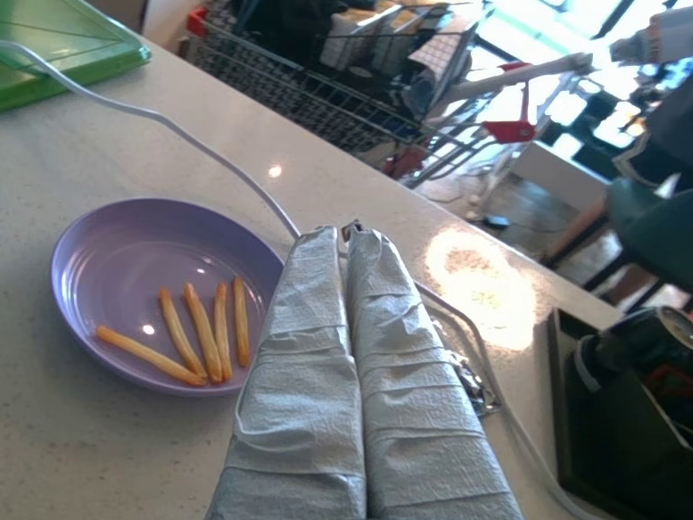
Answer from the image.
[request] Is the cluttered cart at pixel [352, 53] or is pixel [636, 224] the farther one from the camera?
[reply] Pixel [636, 224] sits farther back.
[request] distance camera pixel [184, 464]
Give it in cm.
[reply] Maybe 36.7 centimeters.
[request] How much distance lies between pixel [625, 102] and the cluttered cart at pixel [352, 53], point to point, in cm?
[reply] Roughly 172.0 centimeters.
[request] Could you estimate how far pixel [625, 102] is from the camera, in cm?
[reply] The camera is 246.7 centimeters from pixel [625, 102].
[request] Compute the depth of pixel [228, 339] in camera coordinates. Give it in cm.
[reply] Roughly 45.0 centimeters.
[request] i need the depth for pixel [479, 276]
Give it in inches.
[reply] I'd estimate 27.7 inches.
